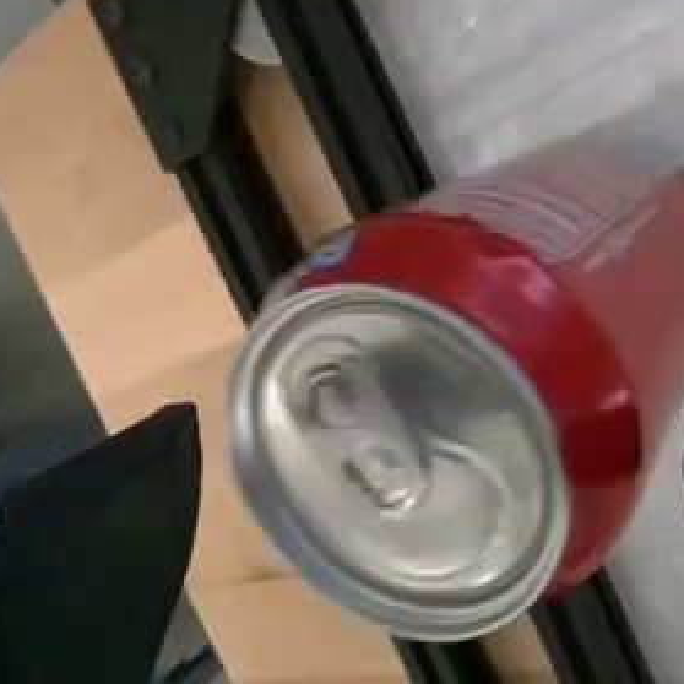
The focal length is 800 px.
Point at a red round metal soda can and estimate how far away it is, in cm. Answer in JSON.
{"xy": [476, 400], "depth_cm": 10.3}
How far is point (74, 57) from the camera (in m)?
0.276
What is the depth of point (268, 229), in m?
0.248
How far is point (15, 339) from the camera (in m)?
1.731
